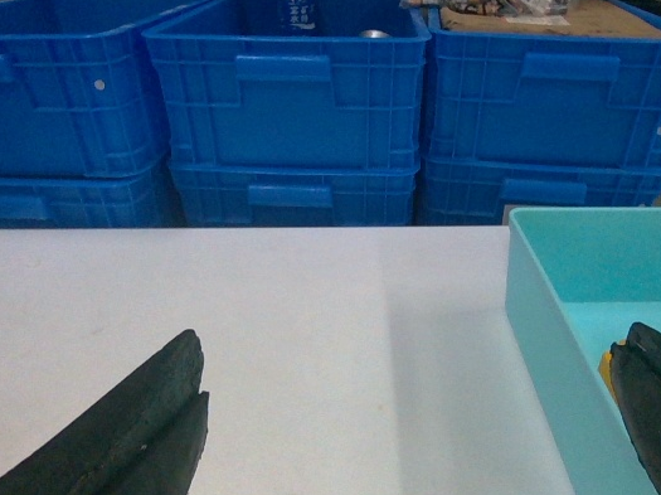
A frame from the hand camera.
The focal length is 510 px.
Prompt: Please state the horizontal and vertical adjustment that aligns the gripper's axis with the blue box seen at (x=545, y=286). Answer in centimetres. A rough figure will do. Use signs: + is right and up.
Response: 11, -14

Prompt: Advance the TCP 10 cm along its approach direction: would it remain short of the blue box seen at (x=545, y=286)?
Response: Yes

